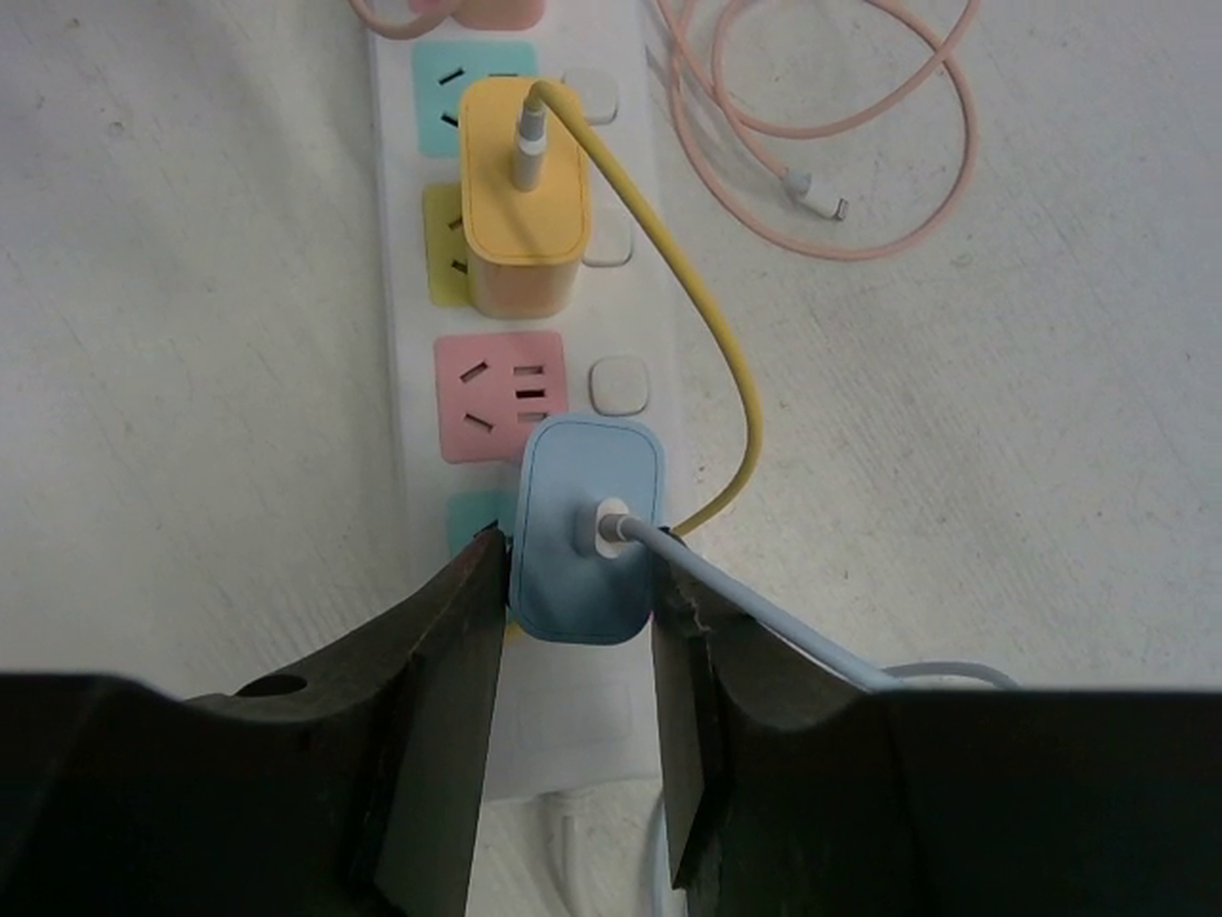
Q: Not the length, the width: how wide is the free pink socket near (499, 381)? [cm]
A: 3.3 centimeters
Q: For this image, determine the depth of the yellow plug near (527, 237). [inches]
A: 6.2 inches
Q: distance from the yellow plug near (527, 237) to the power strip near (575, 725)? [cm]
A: 11.8 centimeters
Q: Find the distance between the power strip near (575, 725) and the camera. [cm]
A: 18.8 centimeters
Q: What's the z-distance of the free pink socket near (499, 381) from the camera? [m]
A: 0.196 meters
